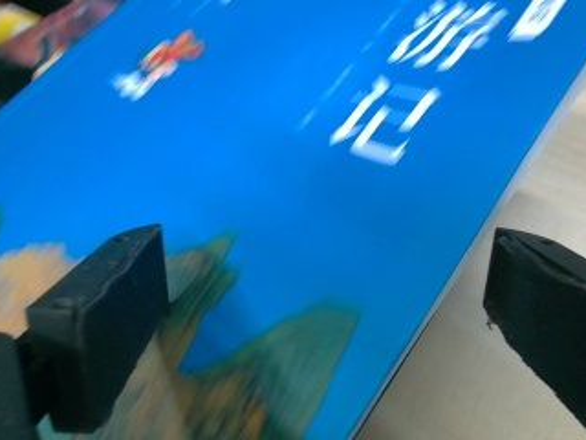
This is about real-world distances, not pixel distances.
point-to-point distance the spot at column 484, row 396–the spot at column 414, row 418 - 1 inch.
the spot at column 451, row 321 distance to camera - 7 inches.
Euclidean distance the spot at column 579, row 175 to the spot at column 469, row 303 - 3 inches.
